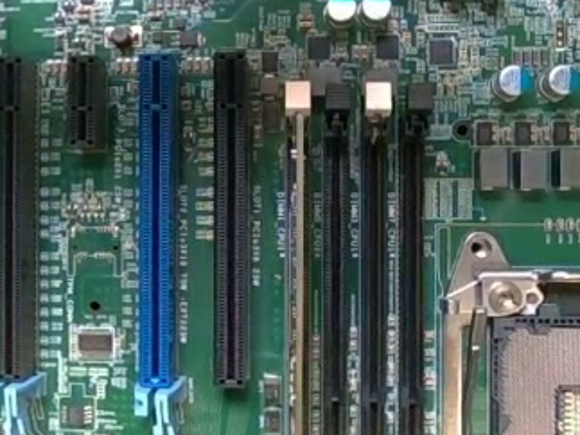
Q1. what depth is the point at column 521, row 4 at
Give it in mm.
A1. 197 millimetres

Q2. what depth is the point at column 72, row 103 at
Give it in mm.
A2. 190 millimetres

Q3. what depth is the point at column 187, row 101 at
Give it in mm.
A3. 199 millimetres

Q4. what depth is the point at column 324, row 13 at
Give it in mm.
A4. 198 millimetres

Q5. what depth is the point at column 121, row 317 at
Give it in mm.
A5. 200 millimetres

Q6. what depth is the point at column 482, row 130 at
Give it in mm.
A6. 197 millimetres

